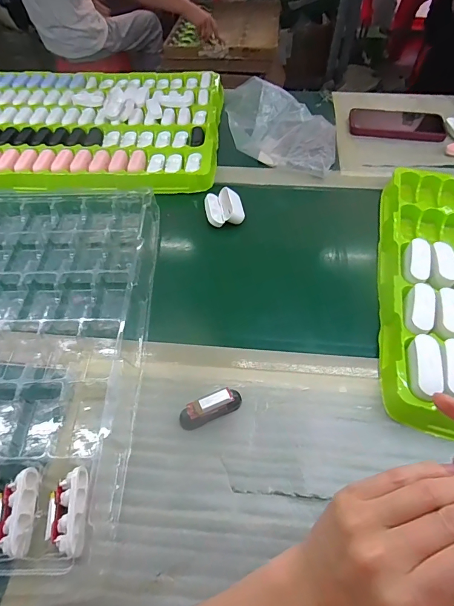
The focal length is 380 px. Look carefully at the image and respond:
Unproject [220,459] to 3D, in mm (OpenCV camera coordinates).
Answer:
(-6, 143, 352)

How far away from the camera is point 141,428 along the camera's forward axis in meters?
0.364

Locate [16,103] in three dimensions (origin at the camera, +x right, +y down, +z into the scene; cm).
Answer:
(-42.3, -40.1, 72.3)

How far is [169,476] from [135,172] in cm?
44.3

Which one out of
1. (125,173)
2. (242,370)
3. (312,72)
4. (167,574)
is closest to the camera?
(167,574)

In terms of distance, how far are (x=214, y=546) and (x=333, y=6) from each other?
255.4cm

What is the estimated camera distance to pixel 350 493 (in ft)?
0.716

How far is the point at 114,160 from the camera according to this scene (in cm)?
59.4

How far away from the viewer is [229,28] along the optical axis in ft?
5.197

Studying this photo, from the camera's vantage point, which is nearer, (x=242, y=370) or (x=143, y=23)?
(x=242, y=370)

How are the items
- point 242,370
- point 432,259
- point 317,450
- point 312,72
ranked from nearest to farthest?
point 317,450 → point 242,370 → point 432,259 → point 312,72

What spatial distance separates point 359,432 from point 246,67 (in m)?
1.577

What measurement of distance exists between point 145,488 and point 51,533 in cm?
7.7

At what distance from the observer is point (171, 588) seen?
295mm

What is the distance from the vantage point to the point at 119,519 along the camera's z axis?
1.043 ft

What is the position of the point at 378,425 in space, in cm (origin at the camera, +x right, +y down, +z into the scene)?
(14.5, 11.7, 37.0)

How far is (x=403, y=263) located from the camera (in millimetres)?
465

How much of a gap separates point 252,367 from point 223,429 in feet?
0.240

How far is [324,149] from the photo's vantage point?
636 mm

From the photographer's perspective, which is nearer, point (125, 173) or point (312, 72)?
point (125, 173)

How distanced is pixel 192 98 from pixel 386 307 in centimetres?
56.9

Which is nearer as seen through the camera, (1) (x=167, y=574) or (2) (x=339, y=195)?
(1) (x=167, y=574)

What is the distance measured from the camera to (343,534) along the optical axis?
202 millimetres
